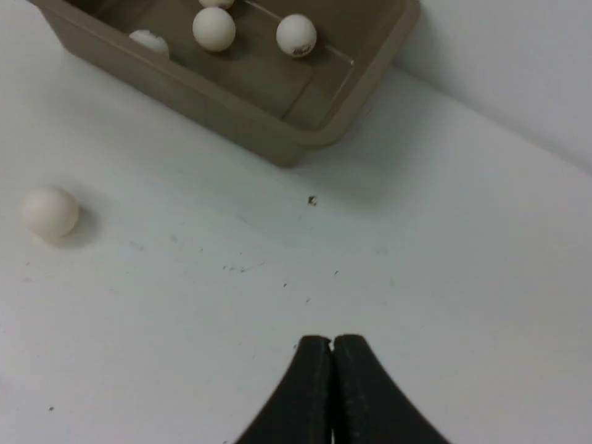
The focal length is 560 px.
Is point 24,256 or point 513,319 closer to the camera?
point 24,256

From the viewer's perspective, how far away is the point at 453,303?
1.594 ft

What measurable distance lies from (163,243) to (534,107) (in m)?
0.395

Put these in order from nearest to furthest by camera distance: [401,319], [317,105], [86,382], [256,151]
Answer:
[86,382] → [401,319] → [256,151] → [317,105]

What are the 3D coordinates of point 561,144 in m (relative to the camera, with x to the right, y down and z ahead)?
(0.282, -0.082, 0.590)

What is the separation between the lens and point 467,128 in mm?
587

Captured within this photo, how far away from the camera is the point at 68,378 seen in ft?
1.321

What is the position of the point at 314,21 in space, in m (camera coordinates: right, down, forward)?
(0.020, -0.211, 0.596)

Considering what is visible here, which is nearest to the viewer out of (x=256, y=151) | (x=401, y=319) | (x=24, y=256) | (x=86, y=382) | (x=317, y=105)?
(x=86, y=382)

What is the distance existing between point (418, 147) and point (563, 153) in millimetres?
169

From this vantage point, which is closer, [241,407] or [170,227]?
[241,407]

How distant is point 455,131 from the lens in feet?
1.907

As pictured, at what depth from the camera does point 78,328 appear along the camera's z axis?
419 millimetres

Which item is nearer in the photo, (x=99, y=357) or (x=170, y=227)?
(x=99, y=357)

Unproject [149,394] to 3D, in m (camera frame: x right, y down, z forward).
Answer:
(-0.106, 0.125, 0.407)

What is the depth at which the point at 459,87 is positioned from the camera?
0.600 metres

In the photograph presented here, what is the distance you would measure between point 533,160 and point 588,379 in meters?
0.229

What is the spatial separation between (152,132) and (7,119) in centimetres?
11.8

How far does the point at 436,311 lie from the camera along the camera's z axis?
479mm

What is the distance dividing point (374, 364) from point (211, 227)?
385 millimetres

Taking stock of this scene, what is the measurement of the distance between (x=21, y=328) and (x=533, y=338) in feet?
1.358

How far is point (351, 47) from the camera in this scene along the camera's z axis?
0.596 metres

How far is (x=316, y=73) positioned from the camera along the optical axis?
58.0cm
